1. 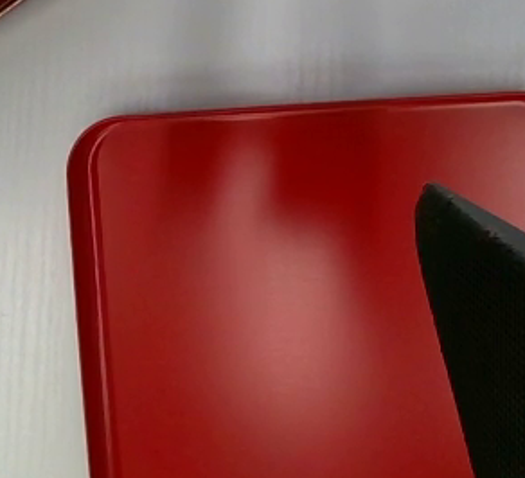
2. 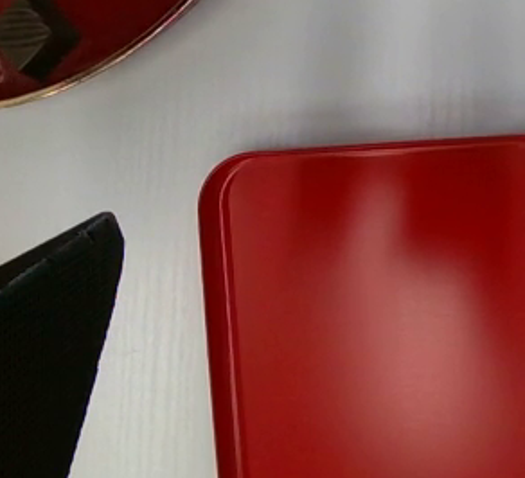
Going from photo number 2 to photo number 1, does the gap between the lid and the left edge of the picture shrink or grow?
Shrink.
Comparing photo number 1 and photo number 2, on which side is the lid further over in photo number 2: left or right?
Right.
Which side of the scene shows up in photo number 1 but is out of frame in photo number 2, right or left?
Right.
